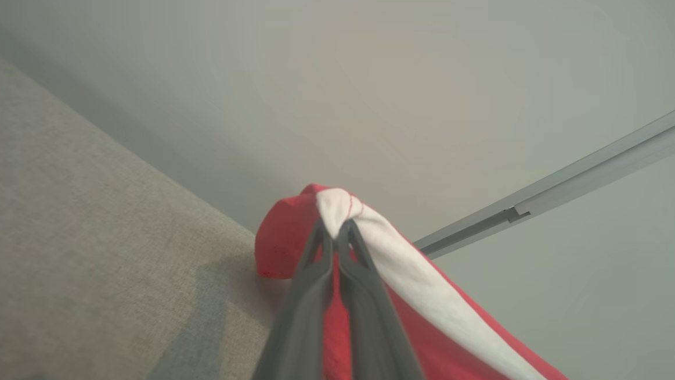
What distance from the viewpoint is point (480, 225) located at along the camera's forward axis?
470 mm

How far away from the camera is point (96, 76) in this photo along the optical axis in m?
0.352

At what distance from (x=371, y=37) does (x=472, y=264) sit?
42.7 centimetres

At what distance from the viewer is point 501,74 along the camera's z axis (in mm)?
310

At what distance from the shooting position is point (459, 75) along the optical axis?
1.034ft

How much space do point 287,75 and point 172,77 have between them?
0.144 m

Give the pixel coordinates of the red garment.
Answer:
(284, 239)

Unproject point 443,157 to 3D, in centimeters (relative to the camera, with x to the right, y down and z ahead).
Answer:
(14.3, -4.3, 38.6)

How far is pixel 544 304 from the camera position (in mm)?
560

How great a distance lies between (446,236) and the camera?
0.485m

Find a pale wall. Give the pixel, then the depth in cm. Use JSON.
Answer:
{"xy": [375, 70], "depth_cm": 32.0}

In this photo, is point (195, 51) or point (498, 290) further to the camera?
point (498, 290)

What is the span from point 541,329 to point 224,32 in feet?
2.640

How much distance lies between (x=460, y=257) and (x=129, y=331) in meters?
0.506

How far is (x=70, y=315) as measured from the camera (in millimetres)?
115

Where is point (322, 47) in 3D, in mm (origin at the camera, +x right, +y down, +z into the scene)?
(-16, -155, 309)

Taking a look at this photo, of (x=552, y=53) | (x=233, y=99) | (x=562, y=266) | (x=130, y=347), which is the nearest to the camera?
(x=130, y=347)

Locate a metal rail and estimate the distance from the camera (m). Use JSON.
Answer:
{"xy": [577, 179], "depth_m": 0.395}

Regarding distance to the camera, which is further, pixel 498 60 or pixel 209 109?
pixel 209 109

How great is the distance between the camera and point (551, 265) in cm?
49.4
